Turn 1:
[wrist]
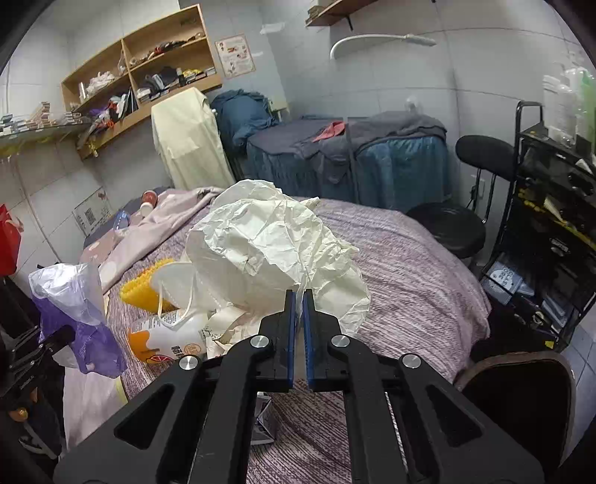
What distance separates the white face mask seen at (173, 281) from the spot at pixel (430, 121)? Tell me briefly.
42.2 inches or so.
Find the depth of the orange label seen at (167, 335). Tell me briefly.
About 8.5 inches.
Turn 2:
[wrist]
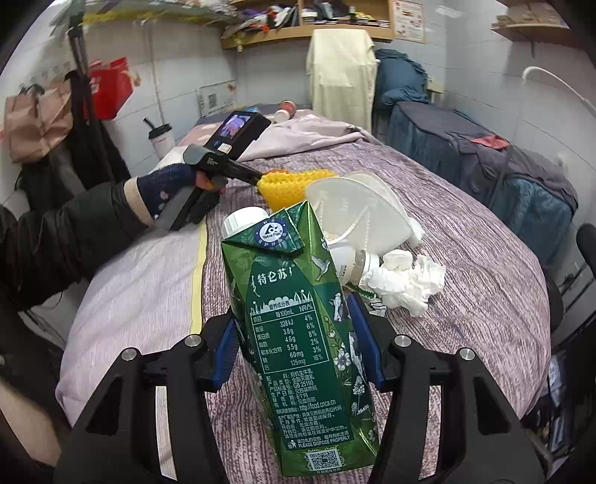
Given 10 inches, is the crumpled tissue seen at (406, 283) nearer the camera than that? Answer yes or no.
yes
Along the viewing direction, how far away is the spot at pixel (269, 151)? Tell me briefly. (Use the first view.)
About 52.3 inches from the camera.
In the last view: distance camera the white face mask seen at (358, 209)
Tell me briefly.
Roughly 9.2 inches from the viewpoint.
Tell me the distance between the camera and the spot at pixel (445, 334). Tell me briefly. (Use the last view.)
About 6.6 inches from the camera.
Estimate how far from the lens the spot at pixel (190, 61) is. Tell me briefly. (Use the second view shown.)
About 45.6 inches from the camera.
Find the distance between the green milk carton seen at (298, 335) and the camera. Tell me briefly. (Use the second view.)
Its depth is about 3.3 inches.
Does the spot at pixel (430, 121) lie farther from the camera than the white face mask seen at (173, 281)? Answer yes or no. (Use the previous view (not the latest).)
yes
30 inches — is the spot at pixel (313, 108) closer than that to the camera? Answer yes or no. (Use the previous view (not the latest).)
no
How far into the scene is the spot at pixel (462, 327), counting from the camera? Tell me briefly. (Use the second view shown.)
6.5 inches.
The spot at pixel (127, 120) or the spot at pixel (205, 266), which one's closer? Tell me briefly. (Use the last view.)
Should be the spot at pixel (205, 266).
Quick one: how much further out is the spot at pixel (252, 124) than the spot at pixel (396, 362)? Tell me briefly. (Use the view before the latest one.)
About 79.1 inches further away.
